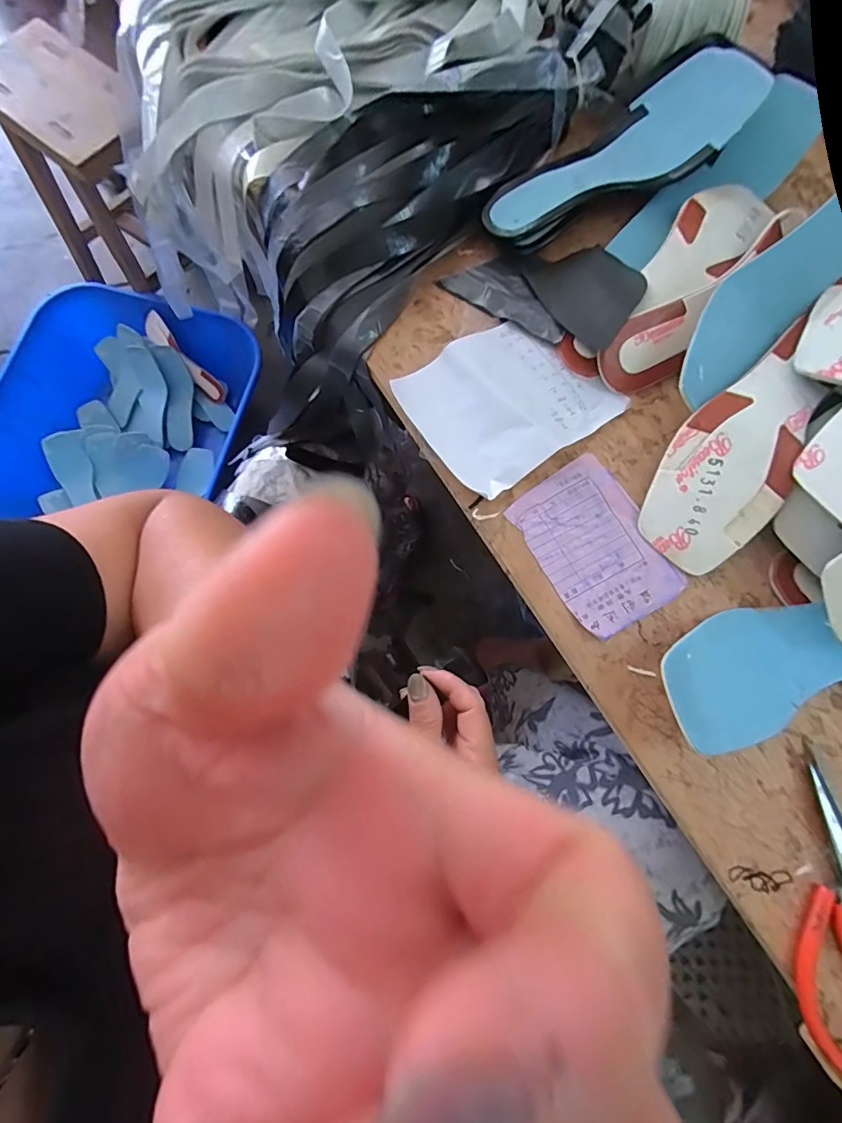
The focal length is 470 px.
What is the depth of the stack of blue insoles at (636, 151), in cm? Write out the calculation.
Opposite edges: (510, 243), (761, 63)
Physical size ≈ 27.2 cm
Apparent size = √((761 - 510)² + (243 - 63)²) = 309 px
Distance = focal length · physical size / apparent size = 470 · 27.2 / 309 = 41.4 cm
